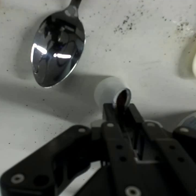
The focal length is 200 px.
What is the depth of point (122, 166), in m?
0.083
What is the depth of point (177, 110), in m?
0.219
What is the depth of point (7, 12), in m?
0.166
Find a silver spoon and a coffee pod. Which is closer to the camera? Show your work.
Silver spoon: at (59, 48), depth ≈ 15.2 cm
Coffee pod: at (105, 92), depth ≈ 17.9 cm
Compare the depths: 15.2 < 17.9
Answer: silver spoon
